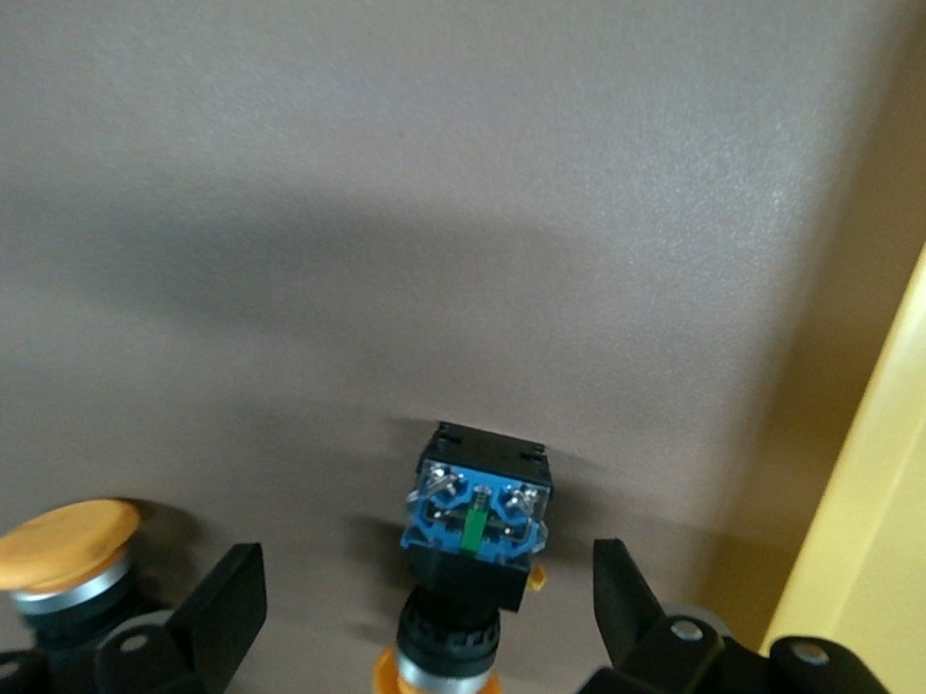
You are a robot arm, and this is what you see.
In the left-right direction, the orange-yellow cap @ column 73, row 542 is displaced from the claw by 0.10 metres to the left.
